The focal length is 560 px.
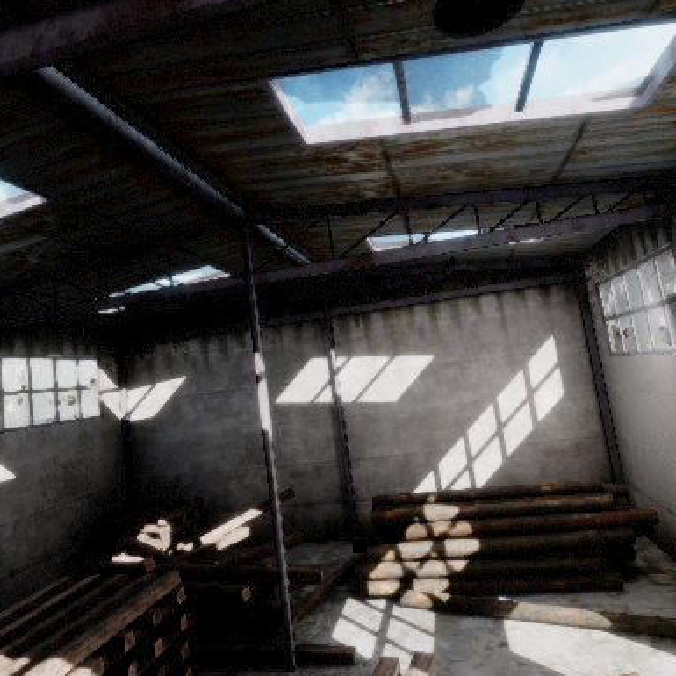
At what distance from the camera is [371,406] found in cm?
1860

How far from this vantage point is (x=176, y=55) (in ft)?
18.0

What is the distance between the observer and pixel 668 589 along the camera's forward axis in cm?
1245

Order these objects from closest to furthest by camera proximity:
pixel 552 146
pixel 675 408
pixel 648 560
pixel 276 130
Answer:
pixel 276 130
pixel 552 146
pixel 675 408
pixel 648 560

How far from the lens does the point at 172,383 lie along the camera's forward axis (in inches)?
785

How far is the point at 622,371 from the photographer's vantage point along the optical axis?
15.3 metres

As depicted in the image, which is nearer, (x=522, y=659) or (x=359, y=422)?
(x=522, y=659)

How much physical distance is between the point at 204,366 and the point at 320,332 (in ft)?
14.2

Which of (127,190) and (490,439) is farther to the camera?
(490,439)

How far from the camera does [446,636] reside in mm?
11396

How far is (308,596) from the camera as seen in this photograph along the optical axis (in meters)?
13.6

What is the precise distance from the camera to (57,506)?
16.4 metres

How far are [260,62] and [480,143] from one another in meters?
3.78

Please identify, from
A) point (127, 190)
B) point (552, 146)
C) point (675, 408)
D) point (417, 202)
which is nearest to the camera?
point (552, 146)

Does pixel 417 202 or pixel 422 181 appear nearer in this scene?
pixel 422 181

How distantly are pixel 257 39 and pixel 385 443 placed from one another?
1478 centimetres

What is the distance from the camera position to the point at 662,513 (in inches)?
557

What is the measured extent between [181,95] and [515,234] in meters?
6.51

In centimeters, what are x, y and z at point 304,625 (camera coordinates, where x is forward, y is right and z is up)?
(1255, -76, -614)

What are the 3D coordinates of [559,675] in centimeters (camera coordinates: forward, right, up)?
(968, 354, -540)

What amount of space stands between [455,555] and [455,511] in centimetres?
95

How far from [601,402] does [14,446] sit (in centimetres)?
1667

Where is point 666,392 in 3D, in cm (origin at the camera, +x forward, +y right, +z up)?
(1248, 697, -110)
